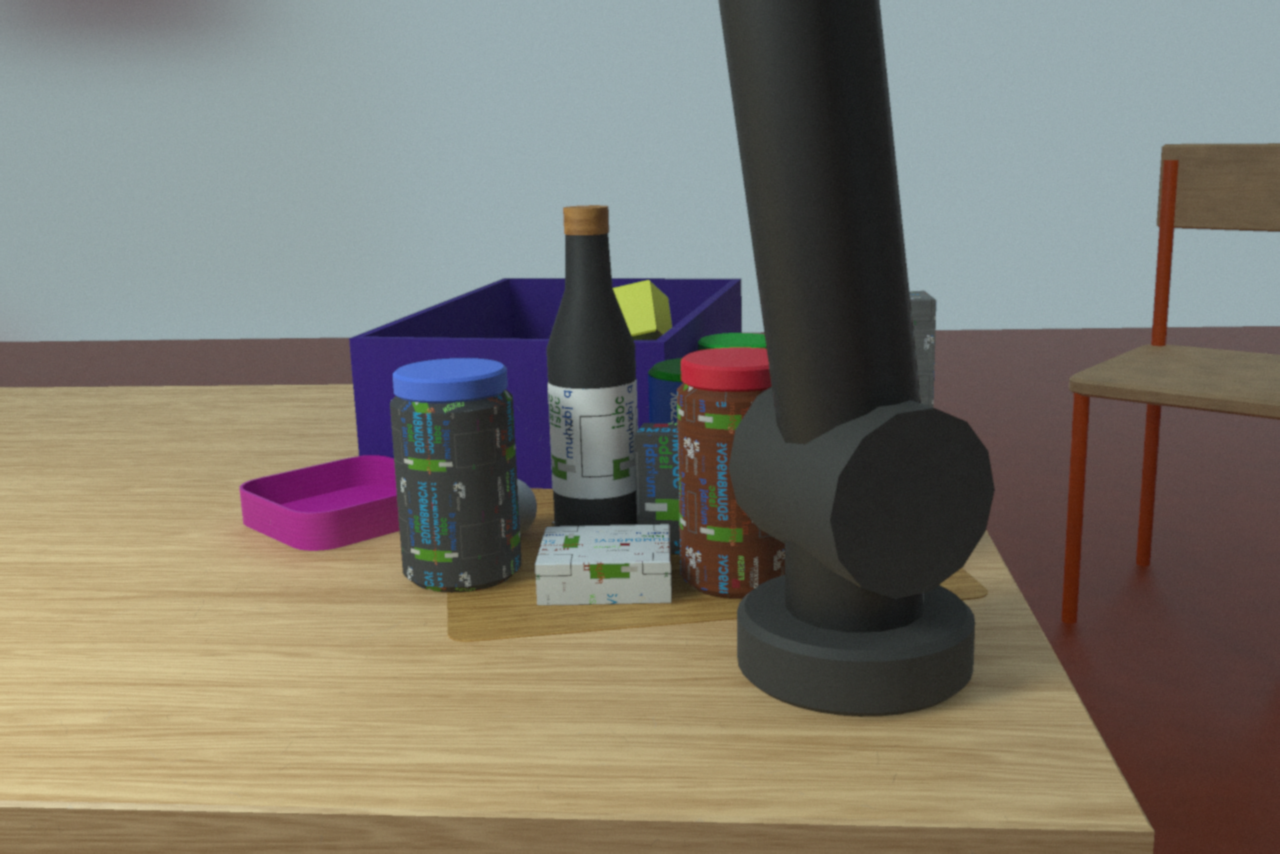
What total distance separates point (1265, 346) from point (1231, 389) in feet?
10.24

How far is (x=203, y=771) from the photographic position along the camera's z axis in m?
0.59

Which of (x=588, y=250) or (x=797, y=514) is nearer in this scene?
(x=797, y=514)

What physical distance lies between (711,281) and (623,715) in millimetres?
758

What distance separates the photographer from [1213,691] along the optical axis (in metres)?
2.07

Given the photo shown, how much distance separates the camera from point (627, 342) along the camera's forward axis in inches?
33.35

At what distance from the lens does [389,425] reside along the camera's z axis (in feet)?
3.42

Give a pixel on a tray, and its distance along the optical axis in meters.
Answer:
[323,496], 1.008 meters

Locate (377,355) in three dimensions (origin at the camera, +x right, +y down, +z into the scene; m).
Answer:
(-0.211, -0.058, 1.029)

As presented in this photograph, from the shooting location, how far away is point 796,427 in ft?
2.06

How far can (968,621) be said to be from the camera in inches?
25.76

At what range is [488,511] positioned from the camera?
0.79 meters

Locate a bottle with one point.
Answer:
[591, 384]

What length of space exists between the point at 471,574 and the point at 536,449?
233 mm

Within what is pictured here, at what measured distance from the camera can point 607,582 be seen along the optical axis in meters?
0.77

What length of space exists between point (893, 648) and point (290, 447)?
0.72 metres

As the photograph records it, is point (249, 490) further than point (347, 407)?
No

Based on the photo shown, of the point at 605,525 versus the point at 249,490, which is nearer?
the point at 605,525

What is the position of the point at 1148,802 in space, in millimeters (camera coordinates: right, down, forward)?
(696, 514, 1750)
